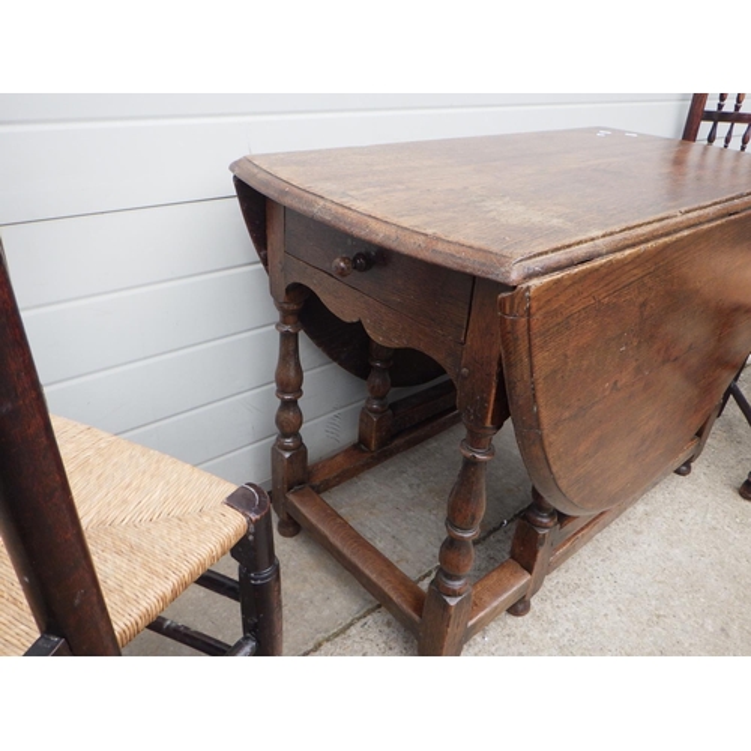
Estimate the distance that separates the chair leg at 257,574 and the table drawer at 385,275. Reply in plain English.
Roughly 0.50 metres in a straight line.
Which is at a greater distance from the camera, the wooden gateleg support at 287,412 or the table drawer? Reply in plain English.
The wooden gateleg support is further.
